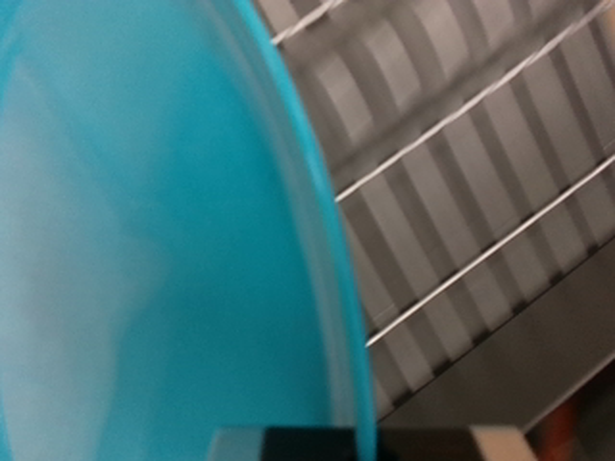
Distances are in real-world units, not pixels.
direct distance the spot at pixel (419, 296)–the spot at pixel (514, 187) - 9.4 centimeters
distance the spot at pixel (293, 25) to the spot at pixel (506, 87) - 14.1 centimeters
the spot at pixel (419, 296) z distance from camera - 37.5 centimeters
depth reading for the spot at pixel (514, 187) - 38.3 centimeters
